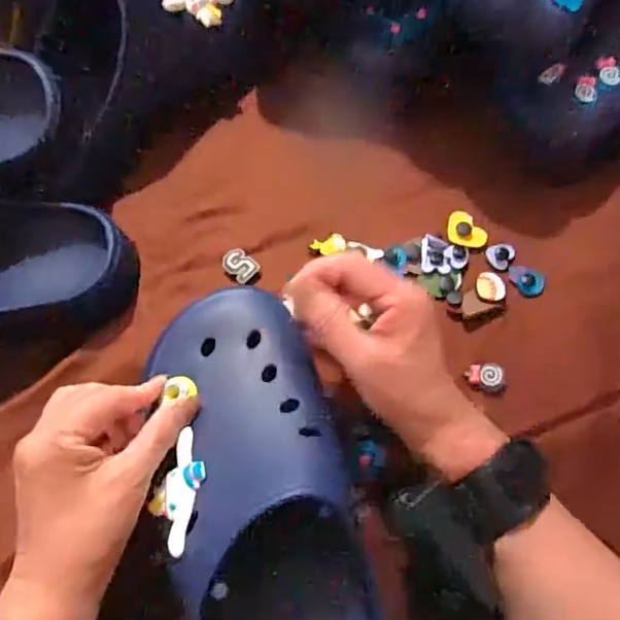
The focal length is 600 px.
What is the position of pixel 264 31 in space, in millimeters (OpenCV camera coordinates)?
(-38, -229, 496)

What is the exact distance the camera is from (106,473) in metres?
0.322

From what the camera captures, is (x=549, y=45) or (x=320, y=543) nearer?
(x=320, y=543)

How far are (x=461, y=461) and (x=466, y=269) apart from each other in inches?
6.34

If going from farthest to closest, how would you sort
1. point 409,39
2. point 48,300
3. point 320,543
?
point 409,39 > point 48,300 > point 320,543

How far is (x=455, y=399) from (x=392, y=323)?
0.056 metres

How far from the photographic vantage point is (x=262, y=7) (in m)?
0.487

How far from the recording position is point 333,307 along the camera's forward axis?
32.4cm

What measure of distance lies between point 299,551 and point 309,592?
2.2 cm

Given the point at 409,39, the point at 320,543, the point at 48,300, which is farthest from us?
the point at 409,39

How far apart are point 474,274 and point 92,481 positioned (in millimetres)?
287

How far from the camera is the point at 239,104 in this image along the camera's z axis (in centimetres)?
52.1

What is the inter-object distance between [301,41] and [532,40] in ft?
0.596

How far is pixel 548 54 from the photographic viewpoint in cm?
43.2

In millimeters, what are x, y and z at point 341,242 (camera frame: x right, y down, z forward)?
(23, -50, 448)

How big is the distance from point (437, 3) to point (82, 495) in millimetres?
412

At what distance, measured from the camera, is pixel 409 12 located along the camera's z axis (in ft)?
1.519

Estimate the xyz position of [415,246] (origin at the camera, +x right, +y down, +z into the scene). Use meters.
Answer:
(0.079, -0.047, 0.450)

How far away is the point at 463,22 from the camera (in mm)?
449

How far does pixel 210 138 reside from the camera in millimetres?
511

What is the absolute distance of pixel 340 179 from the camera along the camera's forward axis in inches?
19.78

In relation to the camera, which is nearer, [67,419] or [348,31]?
[67,419]

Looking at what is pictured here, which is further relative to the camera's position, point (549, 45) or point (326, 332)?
point (549, 45)
